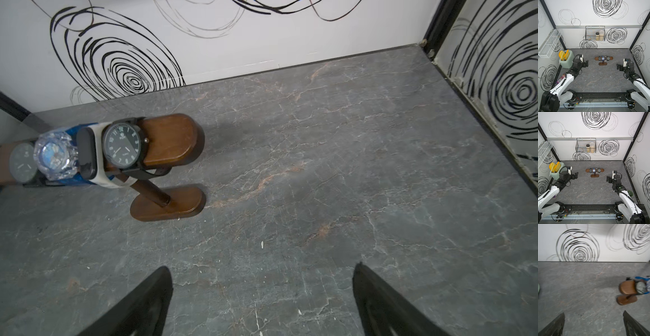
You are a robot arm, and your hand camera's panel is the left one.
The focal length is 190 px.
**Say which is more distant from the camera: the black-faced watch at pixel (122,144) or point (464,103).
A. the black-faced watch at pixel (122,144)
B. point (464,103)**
B

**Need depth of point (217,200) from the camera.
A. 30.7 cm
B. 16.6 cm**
A

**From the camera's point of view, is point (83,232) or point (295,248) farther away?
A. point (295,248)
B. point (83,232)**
B

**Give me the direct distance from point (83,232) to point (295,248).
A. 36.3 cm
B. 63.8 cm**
A

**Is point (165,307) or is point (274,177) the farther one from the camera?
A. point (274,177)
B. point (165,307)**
A

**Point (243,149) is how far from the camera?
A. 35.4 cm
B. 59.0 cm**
A

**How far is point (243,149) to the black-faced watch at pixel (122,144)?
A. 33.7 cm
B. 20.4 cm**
B

